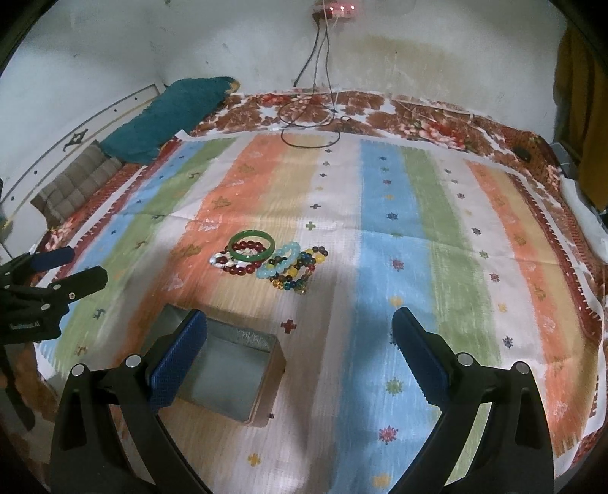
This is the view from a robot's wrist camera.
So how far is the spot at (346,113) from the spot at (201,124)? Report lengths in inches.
22.6 inches
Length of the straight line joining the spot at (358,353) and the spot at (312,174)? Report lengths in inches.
15.0 inches
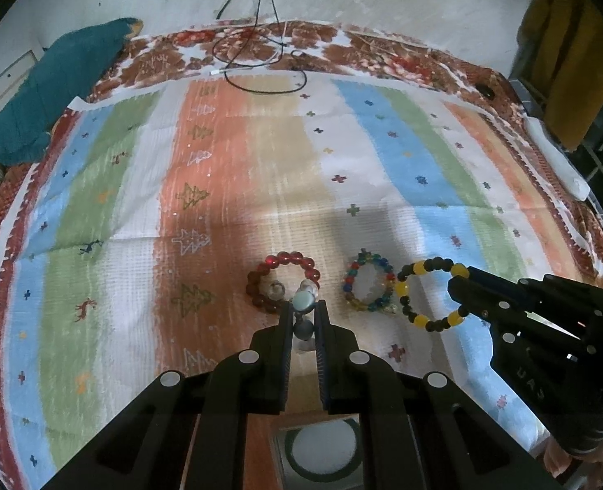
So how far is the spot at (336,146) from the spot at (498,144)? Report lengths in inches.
21.7 inches
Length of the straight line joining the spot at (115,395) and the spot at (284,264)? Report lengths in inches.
8.8 inches
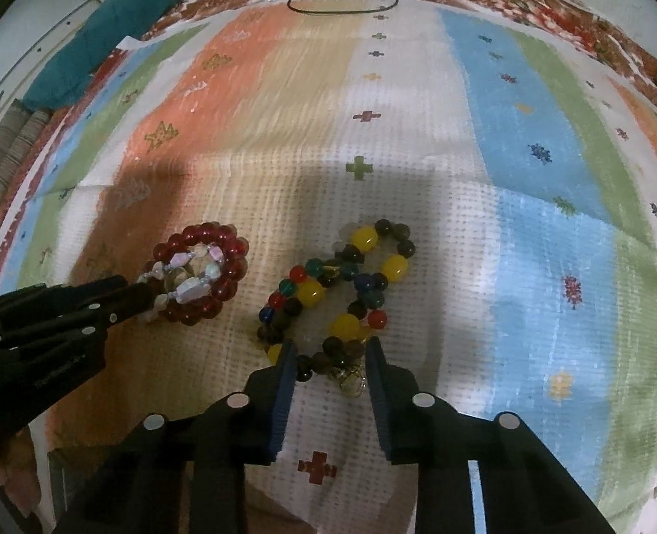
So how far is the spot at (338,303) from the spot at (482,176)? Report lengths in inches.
4.8 inches
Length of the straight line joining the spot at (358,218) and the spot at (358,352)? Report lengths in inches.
2.9 inches
